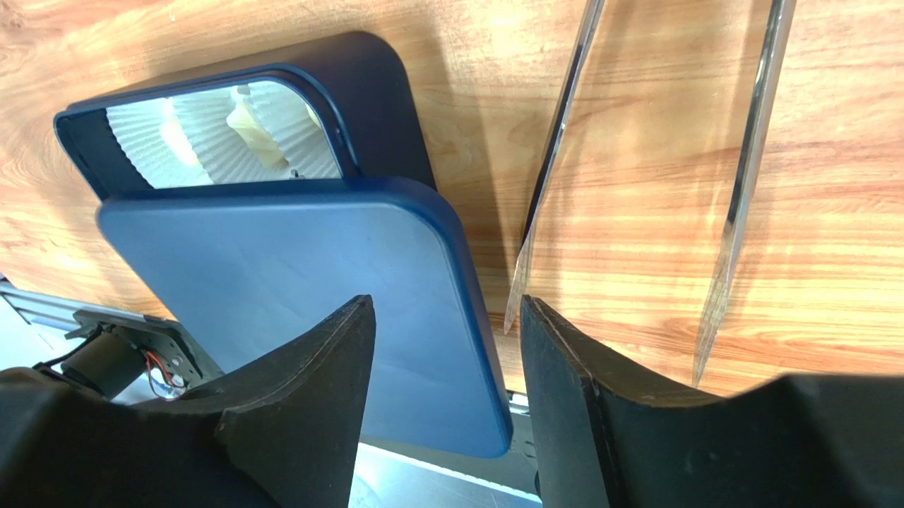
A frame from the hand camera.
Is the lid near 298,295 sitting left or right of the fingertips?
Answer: Left
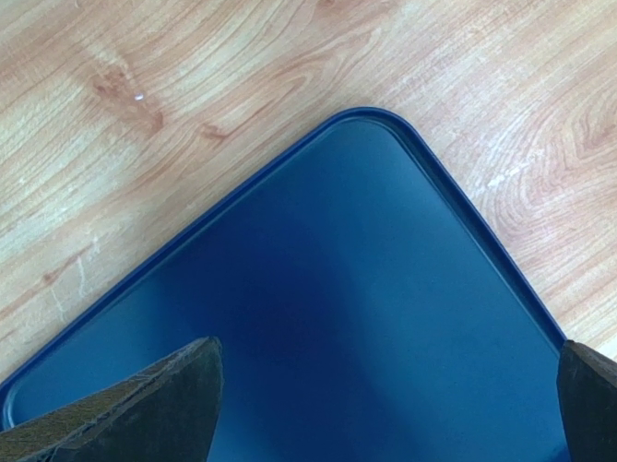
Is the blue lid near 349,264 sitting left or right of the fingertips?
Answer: Left
